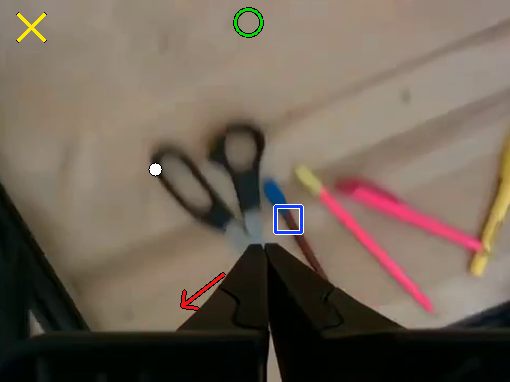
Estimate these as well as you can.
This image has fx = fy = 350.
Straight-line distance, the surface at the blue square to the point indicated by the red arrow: 109 mm.
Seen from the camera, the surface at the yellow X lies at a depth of 212 mm.
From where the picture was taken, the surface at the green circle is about 231 mm away.
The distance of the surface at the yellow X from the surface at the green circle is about 142 mm.
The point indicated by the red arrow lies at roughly 270 mm from the camera.
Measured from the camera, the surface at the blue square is 266 mm away.
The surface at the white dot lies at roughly 244 mm from the camera.
